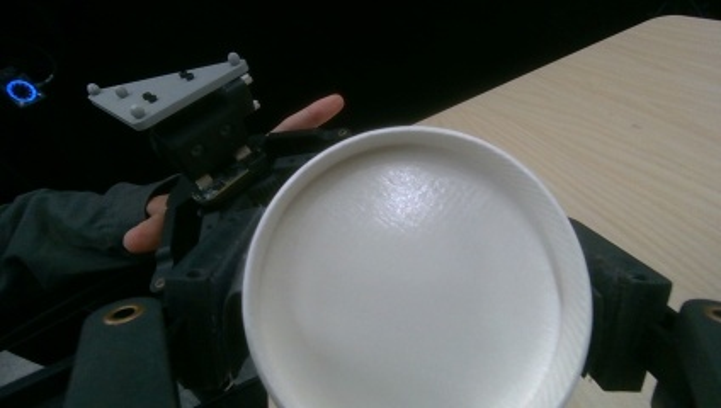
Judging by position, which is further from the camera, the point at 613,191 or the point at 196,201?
the point at 613,191

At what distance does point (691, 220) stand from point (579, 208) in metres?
0.070

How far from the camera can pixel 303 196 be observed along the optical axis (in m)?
0.082

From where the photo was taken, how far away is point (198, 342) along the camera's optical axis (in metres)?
0.067

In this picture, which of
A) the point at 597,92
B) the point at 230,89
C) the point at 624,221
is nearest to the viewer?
the point at 230,89

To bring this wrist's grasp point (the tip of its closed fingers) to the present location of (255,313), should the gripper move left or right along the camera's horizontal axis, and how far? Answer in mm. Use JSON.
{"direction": "left", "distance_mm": 29}

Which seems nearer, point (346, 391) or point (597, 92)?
point (346, 391)

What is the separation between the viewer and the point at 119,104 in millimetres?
183

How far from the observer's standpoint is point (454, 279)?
0.079 metres

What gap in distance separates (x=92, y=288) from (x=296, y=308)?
348mm

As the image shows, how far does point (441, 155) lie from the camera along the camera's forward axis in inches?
3.31

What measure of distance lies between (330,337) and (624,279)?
0.056m

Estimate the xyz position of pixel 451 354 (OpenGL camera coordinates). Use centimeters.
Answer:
(1.8, -3.0, -7.3)

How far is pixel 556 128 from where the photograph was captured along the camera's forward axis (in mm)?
389

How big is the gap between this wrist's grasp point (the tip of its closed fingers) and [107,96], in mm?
168

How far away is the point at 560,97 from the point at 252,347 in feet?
1.528

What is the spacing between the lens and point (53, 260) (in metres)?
0.291

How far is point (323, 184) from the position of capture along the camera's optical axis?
0.083m

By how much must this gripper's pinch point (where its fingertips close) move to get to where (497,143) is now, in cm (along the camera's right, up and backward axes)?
(14.2, 7.2, -29.2)

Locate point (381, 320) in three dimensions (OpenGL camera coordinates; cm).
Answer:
(0.5, -2.4, -7.6)

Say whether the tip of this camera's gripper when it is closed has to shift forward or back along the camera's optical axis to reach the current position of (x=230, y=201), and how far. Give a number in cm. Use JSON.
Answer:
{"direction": "forward", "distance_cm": 9.6}

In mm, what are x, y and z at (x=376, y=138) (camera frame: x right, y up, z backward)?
(4, 14, -81)

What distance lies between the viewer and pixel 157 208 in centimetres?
27.1

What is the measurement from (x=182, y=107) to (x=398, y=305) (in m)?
0.166

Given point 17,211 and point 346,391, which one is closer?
point 346,391

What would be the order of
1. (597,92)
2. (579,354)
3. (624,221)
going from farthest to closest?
(597,92), (624,221), (579,354)

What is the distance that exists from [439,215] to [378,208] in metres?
0.014
